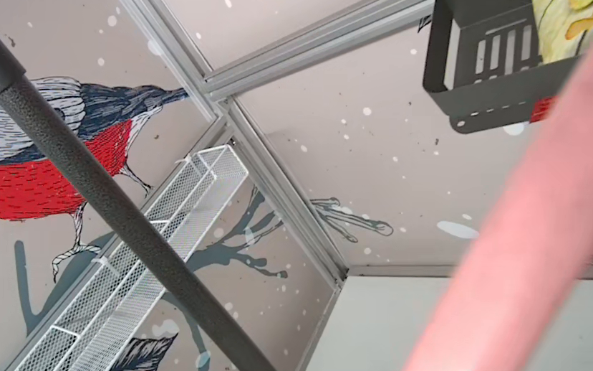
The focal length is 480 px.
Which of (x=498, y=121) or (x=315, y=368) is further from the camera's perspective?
(x=315, y=368)

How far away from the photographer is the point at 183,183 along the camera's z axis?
0.694 metres

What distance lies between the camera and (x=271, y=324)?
0.850 metres

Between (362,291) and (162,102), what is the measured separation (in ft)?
1.494

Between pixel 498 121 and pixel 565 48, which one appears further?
pixel 498 121

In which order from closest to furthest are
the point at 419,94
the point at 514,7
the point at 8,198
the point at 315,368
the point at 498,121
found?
the point at 498,121 → the point at 514,7 → the point at 8,198 → the point at 419,94 → the point at 315,368

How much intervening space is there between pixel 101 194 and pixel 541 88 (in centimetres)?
32.9

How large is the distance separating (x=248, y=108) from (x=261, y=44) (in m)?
0.126

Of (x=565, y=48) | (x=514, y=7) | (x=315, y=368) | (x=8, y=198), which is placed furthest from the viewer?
(x=315, y=368)

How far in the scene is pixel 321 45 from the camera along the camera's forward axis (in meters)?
0.599

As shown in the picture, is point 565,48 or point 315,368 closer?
point 565,48

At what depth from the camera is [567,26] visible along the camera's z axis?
37.0 cm

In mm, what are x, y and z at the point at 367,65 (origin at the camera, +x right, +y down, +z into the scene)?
(94, -149, 658)

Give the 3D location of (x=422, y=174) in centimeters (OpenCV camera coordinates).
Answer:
(18.8, -1.5, 73.9)

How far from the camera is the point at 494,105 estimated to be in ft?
1.355

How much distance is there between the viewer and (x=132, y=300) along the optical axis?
579mm

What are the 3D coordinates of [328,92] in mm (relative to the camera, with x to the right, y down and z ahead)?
(45, -125, 713)

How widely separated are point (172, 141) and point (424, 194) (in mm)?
399

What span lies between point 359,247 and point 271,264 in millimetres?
172

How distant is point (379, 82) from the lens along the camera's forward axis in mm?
665

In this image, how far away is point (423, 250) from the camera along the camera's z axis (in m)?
0.837

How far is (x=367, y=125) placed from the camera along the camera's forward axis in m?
0.726

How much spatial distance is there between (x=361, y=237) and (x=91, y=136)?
0.489 metres
